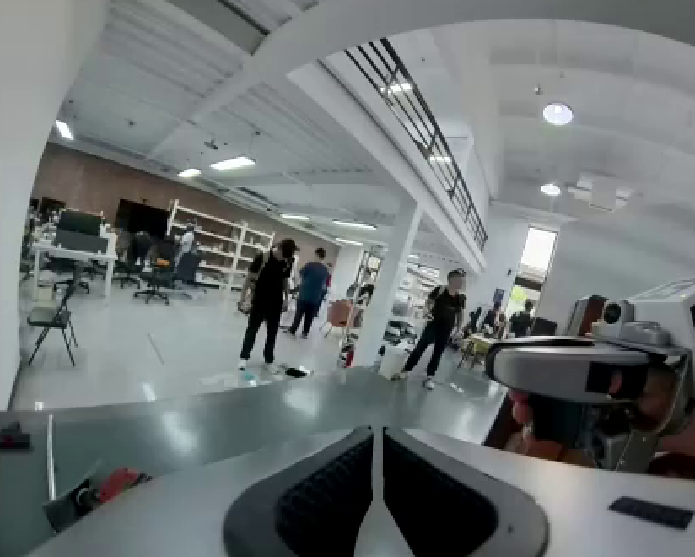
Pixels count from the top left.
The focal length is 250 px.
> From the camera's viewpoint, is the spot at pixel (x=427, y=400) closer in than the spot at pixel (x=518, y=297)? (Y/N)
Y
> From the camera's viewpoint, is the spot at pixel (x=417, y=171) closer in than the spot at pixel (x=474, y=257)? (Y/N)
Y
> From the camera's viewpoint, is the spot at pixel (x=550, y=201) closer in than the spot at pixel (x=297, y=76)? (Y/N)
N
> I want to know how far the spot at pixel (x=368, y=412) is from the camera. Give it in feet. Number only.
7.1
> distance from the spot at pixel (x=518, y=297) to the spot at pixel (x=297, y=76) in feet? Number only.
25.0
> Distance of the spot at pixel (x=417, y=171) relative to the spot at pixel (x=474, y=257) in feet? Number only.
13.6
